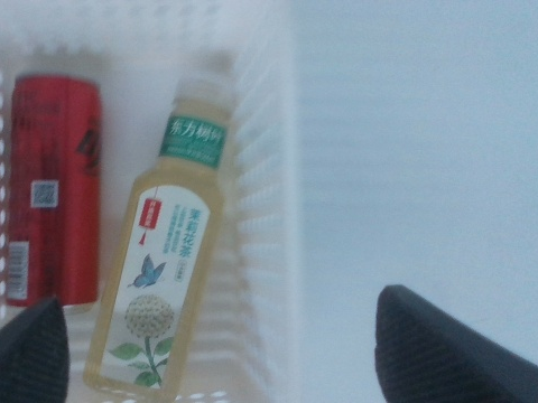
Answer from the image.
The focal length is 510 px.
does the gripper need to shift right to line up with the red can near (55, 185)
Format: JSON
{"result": false}
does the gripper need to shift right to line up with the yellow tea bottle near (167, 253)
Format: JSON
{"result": false}
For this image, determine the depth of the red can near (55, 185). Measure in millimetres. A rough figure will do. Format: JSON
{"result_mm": 304}
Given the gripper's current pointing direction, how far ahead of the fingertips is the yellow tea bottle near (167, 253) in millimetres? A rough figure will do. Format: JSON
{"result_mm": 156}
